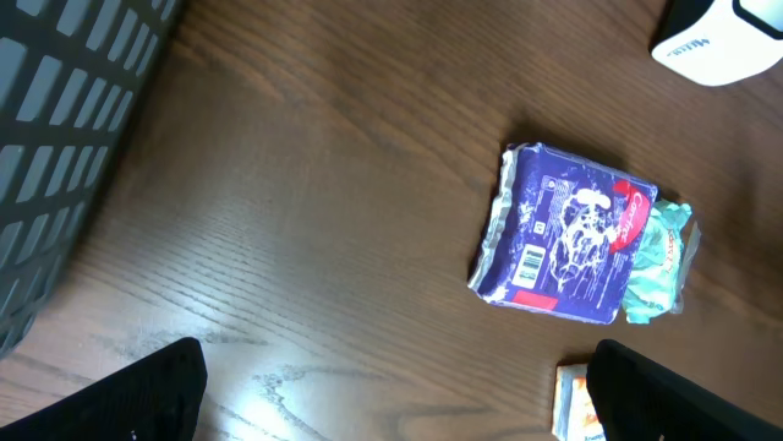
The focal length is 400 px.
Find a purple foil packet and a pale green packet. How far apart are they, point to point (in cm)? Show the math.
Purple foil packet: at (569, 214), depth ≈ 30.1 cm
Pale green packet: at (662, 265), depth ≈ 34.8 cm
Gap across the image ≈ 11.3 cm
Depth gap = 34.8 - 30.1 = 4.7 cm
Distance = √(gap across the image² + depth gap²) = √(11.3² + 4.7²) = 12.2 cm
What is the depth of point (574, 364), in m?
0.39
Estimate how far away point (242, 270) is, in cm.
31.2
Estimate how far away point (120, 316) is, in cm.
29.6
